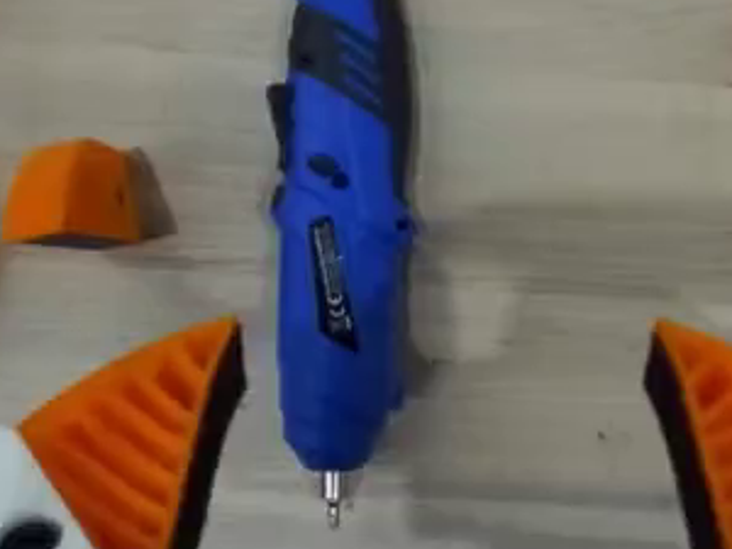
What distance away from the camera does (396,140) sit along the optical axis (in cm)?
34.7

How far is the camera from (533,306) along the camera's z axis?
373 millimetres

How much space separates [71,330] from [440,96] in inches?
7.23

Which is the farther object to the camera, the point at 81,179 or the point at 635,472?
the point at 635,472

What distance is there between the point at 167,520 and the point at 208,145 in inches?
10.55

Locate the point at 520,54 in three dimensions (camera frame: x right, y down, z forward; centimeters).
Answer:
(6.6, -9.3, 37.4)

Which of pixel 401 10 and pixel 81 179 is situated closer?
pixel 81 179

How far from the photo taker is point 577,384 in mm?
372

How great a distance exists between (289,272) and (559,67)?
144 mm

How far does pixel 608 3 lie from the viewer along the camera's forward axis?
1.221ft

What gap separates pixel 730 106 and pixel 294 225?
191 millimetres

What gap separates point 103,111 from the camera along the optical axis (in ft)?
1.256

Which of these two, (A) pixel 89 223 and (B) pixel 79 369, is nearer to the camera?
(A) pixel 89 223

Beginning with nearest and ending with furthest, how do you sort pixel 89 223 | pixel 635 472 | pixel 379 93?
pixel 89 223, pixel 379 93, pixel 635 472

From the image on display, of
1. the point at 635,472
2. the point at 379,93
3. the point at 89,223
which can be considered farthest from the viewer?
the point at 635,472

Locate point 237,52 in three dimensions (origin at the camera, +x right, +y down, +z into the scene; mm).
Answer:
(-53, -93, 380)

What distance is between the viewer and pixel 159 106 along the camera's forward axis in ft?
1.252

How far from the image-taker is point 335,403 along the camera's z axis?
0.336 metres

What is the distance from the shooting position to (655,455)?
36.9 centimetres

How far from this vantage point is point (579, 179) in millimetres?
372

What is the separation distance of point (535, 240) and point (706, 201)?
2.92 inches

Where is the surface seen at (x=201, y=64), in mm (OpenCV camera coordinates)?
(-69, -88, 381)

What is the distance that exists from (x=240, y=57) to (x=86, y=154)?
83mm
